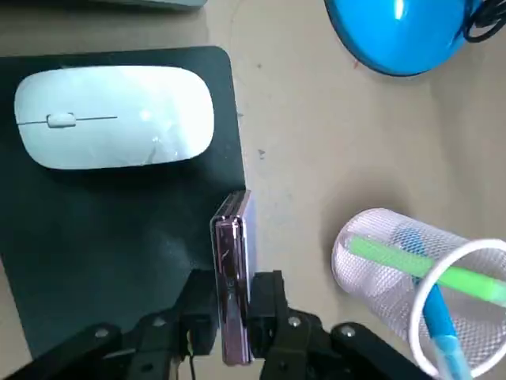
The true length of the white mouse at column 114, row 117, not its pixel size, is eleven centimetres.
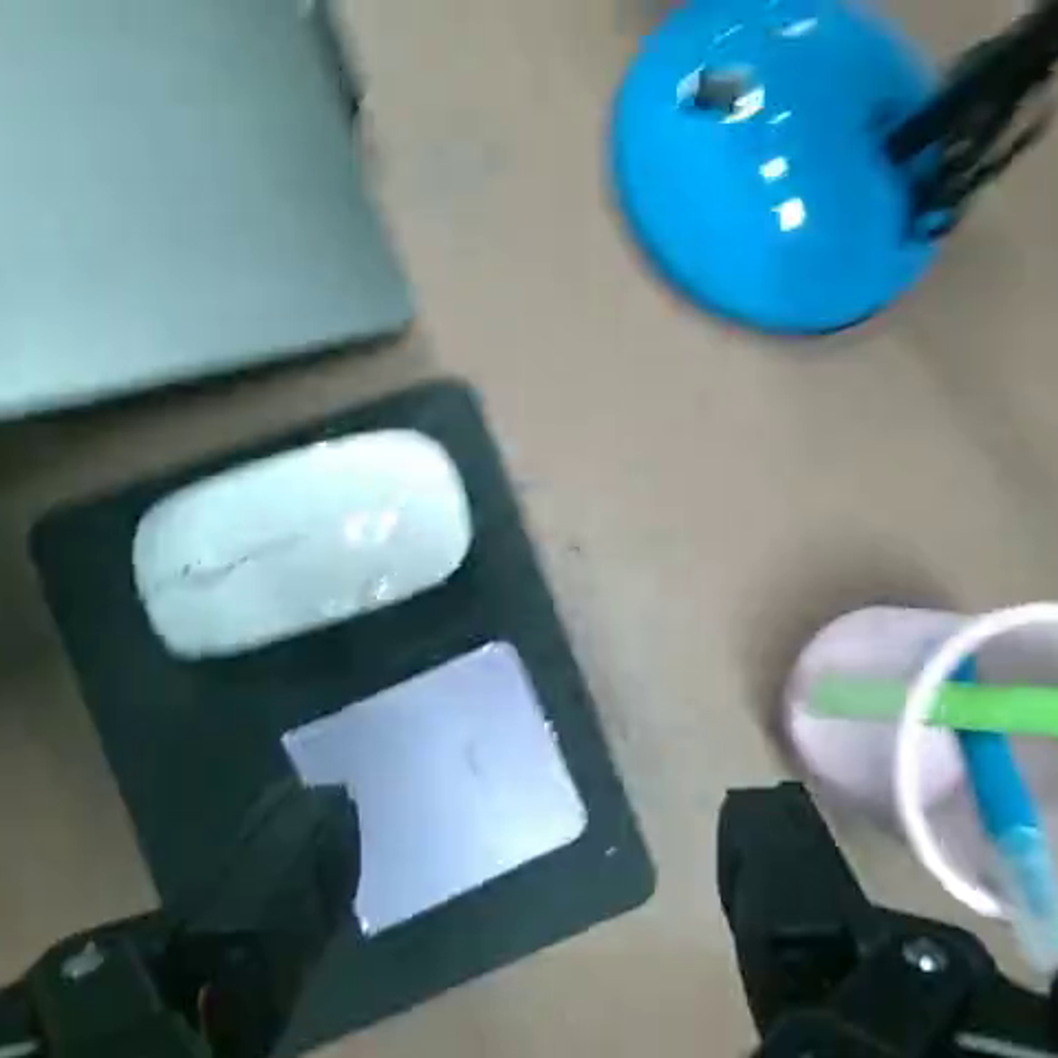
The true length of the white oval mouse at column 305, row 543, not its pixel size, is eleven centimetres.
